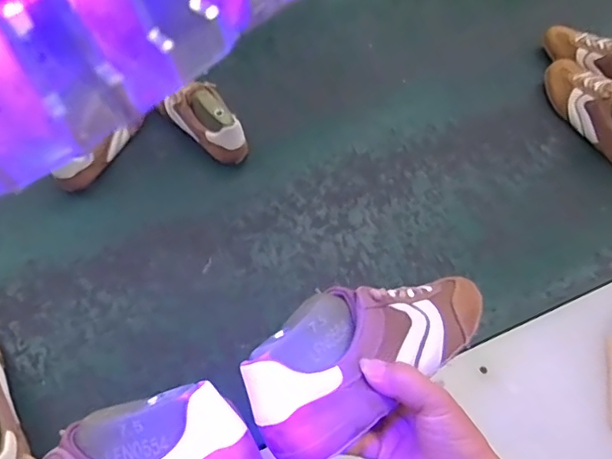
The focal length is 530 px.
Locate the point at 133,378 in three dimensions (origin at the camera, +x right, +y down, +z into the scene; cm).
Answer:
(-23.3, 20.2, 69.8)

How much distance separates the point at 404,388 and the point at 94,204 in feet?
2.172

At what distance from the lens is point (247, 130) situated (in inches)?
38.08

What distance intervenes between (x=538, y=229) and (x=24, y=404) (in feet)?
2.596

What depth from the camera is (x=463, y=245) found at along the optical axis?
0.825m

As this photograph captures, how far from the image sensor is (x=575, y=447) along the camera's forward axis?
2.164 ft

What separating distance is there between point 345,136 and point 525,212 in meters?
0.331

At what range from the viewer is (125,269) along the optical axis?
77.5 centimetres

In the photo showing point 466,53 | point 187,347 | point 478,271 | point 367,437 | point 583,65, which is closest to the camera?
point 367,437

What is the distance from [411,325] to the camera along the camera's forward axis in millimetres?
410

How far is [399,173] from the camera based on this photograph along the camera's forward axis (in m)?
0.917

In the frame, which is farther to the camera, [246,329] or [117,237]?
[117,237]

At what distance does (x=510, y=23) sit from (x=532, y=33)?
5.5cm

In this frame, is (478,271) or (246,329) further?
(478,271)

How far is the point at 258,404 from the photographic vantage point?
0.339 metres

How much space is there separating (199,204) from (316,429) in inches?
22.69

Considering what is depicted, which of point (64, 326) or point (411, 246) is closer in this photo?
point (64, 326)

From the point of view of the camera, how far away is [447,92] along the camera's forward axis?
40.97 inches

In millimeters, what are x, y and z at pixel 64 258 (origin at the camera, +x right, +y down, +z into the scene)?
(-364, 45, 789)

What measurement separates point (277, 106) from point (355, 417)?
2.459ft

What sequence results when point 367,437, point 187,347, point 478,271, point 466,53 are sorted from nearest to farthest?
point 367,437 < point 187,347 < point 478,271 < point 466,53

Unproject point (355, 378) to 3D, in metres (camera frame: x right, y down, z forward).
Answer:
(0.033, 0.103, 0.358)

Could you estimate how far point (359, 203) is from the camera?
0.872 metres
